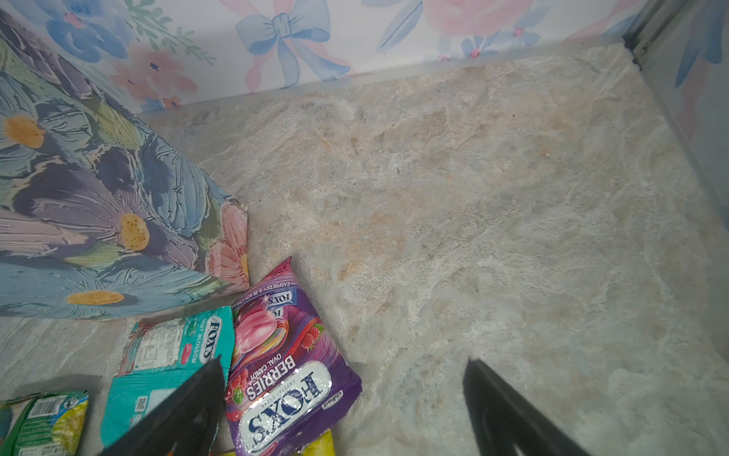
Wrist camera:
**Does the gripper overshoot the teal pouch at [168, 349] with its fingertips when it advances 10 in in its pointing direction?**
Yes

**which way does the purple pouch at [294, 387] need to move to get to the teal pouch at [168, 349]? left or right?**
Left

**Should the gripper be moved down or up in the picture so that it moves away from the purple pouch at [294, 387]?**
Up

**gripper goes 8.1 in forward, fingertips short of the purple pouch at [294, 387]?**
No

